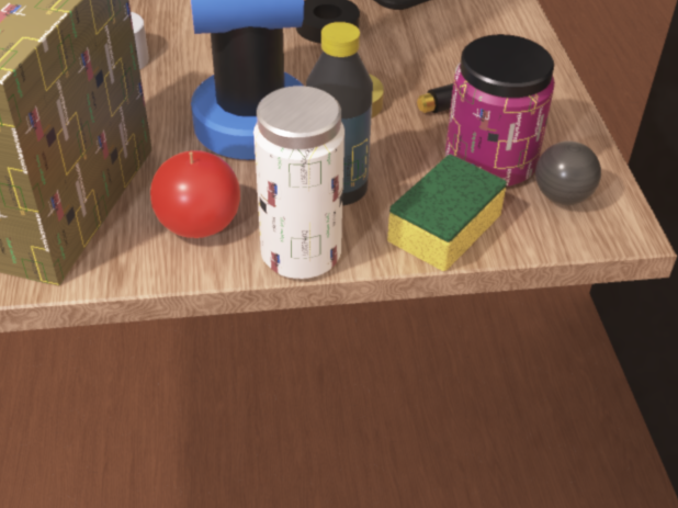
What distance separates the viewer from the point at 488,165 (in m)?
0.815

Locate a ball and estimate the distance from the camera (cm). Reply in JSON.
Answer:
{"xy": [568, 172], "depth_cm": 78.3}

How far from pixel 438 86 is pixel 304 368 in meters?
0.969

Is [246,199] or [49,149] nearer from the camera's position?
[49,149]

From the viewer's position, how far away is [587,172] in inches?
30.88

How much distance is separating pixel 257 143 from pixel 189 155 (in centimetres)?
10.6

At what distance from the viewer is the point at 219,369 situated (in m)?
1.813

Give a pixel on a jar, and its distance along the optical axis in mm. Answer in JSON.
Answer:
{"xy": [500, 105], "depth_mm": 769}

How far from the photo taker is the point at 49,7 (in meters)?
0.673

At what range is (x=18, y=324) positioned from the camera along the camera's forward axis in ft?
2.434

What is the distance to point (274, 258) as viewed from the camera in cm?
74.0

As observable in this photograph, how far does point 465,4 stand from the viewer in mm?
1067

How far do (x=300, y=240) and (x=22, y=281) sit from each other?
0.228 m

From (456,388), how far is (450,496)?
23.3 cm

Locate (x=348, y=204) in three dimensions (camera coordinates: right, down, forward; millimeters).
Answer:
(8, -44, 819)

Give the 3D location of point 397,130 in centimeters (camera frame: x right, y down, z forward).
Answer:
(5.7, -12.1, 89.7)

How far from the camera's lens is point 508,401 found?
177.0cm

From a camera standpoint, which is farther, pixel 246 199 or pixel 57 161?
pixel 246 199
